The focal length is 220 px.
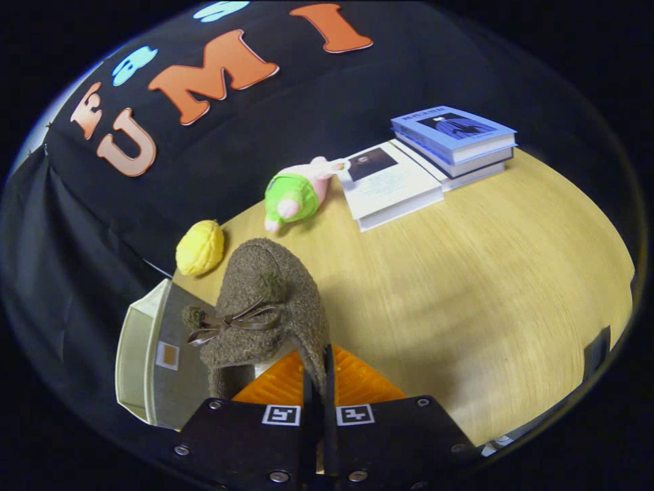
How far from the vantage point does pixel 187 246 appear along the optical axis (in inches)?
19.87

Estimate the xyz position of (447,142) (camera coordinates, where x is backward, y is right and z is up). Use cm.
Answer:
(-29.4, 20.1, 19.7)

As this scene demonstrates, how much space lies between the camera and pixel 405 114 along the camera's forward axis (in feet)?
1.84

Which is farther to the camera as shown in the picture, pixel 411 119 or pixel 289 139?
pixel 289 139

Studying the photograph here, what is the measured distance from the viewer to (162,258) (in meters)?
0.91

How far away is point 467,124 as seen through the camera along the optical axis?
1.033 feet

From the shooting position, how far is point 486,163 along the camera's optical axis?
0.977 ft

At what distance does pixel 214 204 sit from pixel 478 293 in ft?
2.79

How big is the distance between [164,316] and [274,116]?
25.39 inches

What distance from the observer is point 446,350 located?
201 mm

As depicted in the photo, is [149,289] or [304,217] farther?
[149,289]

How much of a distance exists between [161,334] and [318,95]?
727 mm

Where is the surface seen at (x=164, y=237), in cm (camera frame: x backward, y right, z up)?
(-83.9, -75.1, 5.1)

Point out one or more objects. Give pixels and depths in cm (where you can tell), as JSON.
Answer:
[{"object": "yellow plush ball", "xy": [199, 247], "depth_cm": 50.8}, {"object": "storage box", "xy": [150, 354], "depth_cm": 16.4}, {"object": "brown fuzzy shoe", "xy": [266, 307]}, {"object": "wooden table", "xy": [477, 286], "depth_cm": 23.3}]

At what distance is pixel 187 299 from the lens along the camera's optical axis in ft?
0.92

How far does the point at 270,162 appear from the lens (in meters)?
0.67

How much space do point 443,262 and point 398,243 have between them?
8.2cm

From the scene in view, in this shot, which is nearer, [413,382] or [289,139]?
[413,382]
